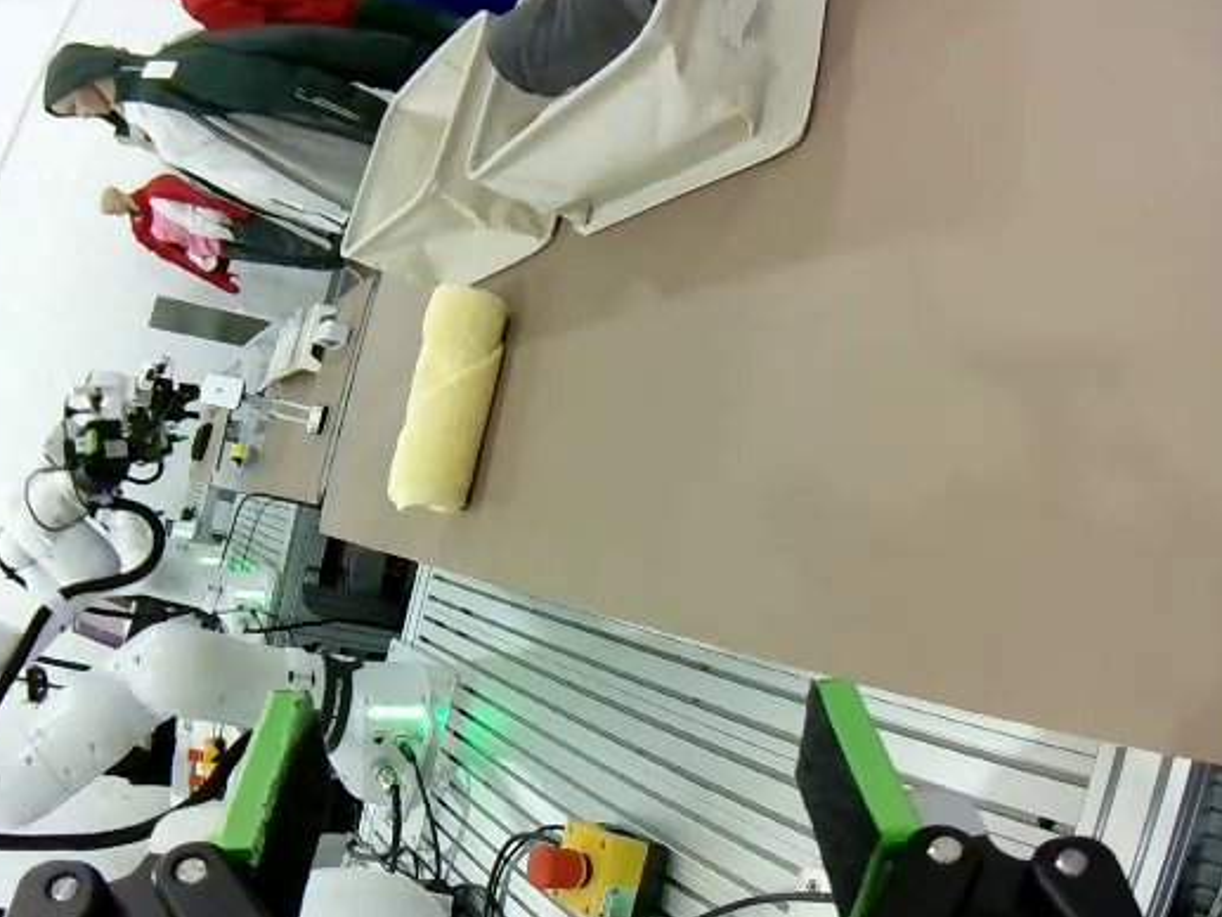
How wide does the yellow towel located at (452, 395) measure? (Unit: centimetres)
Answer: 7.8 cm.
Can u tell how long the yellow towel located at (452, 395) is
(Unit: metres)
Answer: 0.212 m.
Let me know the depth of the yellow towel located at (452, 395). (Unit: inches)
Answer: 30.9 in.
